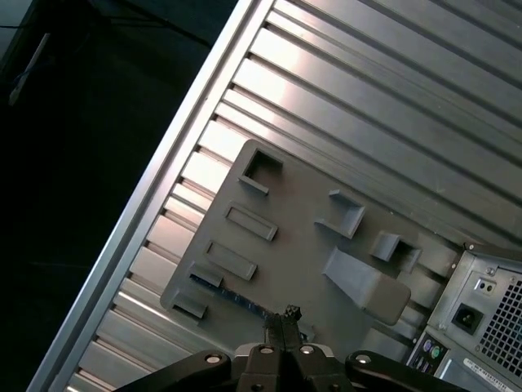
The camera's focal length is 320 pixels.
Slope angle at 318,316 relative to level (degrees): 3
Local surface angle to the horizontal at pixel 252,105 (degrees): 0
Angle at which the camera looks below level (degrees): 88
